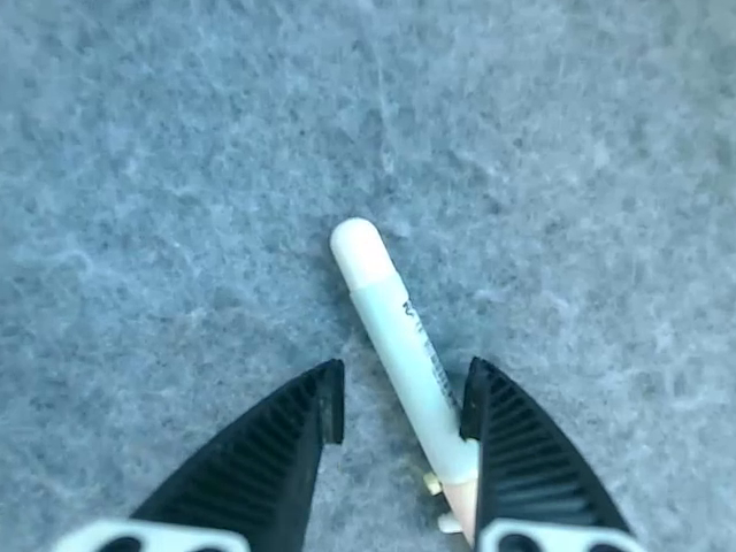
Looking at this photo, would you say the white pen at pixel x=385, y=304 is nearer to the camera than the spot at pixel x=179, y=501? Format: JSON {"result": false}
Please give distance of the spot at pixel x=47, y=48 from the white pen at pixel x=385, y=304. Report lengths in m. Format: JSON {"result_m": 0.092}
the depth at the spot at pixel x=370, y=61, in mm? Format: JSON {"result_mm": 116}
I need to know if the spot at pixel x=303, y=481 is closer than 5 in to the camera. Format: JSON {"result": true}
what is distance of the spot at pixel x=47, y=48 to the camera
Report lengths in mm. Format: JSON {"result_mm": 112}
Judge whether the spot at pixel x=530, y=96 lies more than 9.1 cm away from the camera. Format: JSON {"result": true}
